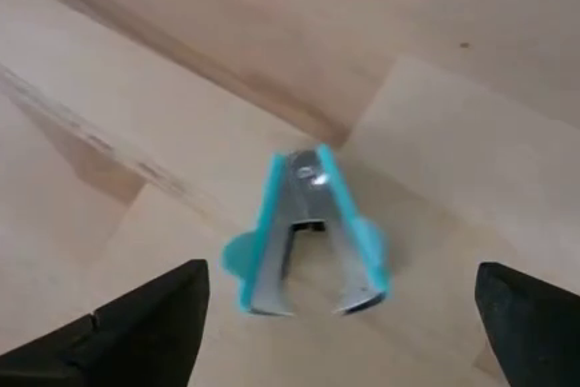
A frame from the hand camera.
| sideways and up-down end effector shift to the teal staple remover at 308,202 | 10 mm left, then 13 mm up. |
| the teal staple remover at 308,202 ahead of fingertips along the gripper's pointing direction | 33 mm. |
